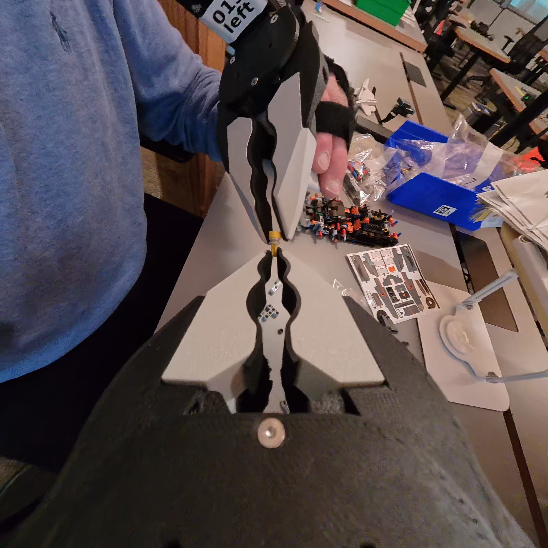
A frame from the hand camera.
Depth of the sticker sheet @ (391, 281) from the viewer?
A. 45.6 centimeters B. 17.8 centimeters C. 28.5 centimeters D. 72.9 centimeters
A
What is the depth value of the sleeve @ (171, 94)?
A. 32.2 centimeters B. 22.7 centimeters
A
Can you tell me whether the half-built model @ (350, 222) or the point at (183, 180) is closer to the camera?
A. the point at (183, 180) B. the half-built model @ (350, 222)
B
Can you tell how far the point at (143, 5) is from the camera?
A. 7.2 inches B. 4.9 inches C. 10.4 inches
C
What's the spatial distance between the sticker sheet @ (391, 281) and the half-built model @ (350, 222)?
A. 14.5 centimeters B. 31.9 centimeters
A
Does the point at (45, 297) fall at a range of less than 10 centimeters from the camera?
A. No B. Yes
A
